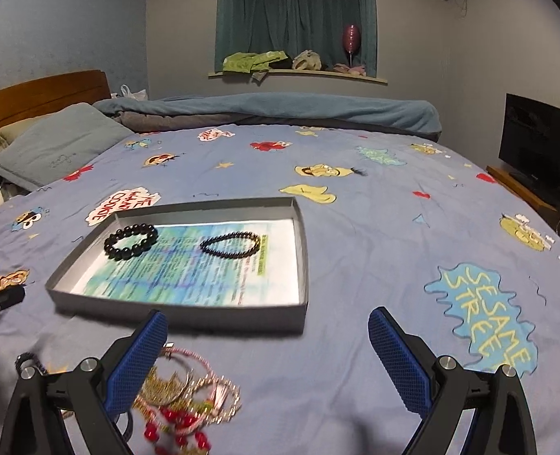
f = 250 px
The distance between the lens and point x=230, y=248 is 11.9 inches.
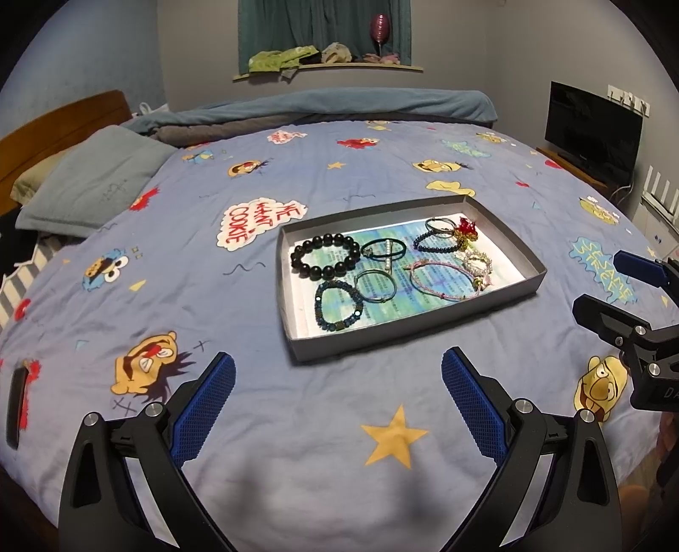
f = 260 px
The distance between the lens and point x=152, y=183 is 23.9 inches.
